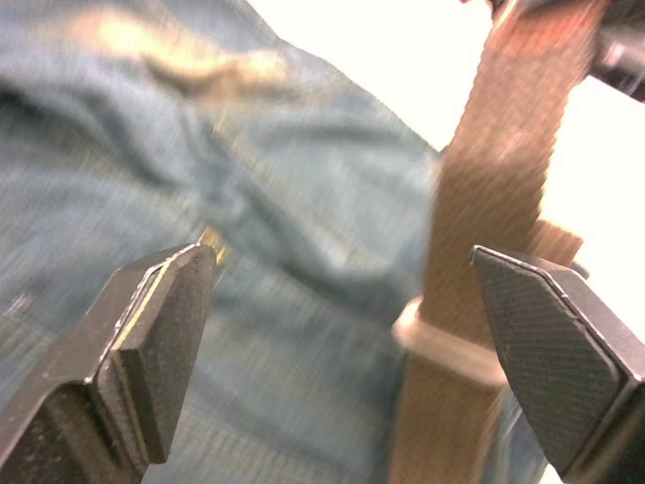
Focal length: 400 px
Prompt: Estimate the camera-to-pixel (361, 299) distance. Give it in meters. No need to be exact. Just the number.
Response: 0.22

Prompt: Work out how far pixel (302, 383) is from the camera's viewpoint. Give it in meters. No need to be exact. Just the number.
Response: 0.19

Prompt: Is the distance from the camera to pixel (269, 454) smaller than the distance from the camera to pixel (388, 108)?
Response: Yes

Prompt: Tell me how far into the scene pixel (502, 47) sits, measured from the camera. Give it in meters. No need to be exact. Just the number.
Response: 0.13

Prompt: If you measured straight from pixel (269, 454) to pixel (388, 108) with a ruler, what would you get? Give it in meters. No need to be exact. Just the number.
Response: 0.29

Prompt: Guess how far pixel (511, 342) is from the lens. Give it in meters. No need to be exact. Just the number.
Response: 0.07

